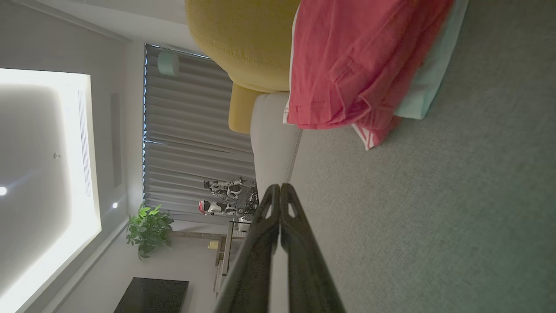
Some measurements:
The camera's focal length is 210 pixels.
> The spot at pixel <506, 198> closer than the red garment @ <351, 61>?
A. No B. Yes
B
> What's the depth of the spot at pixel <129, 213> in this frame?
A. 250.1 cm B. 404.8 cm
B
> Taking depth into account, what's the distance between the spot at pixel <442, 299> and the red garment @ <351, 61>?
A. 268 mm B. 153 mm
B
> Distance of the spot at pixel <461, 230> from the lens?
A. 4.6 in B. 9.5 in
A
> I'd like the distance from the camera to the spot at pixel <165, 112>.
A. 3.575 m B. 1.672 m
A
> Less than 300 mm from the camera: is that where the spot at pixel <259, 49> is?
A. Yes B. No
B
